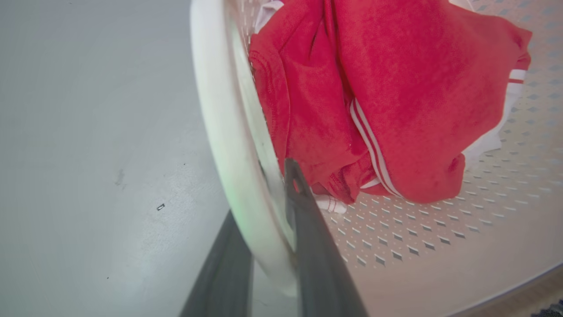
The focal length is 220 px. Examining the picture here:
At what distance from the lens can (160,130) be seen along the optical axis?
237 millimetres

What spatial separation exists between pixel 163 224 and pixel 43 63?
231 millimetres

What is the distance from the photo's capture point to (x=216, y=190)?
24.4cm

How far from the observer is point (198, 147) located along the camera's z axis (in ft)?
0.79

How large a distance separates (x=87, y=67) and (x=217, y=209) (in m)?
0.22

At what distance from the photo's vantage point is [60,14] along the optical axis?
23.1 cm

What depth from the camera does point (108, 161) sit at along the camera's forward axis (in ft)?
0.76

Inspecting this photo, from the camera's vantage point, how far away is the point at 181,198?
243mm

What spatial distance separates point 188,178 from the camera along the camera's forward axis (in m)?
0.24

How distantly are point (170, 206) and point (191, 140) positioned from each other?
0.260 ft

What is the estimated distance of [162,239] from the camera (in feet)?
0.79

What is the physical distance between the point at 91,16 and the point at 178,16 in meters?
0.10

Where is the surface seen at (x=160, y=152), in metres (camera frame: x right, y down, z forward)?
(-0.135, 0.001, 0.239)

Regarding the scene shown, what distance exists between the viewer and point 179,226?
0.798 feet

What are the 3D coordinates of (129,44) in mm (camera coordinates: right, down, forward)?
(-170, -121, 236)

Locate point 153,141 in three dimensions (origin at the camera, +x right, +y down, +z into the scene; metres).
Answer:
(-0.141, -0.012, 0.237)

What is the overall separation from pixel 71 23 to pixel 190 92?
0.542ft
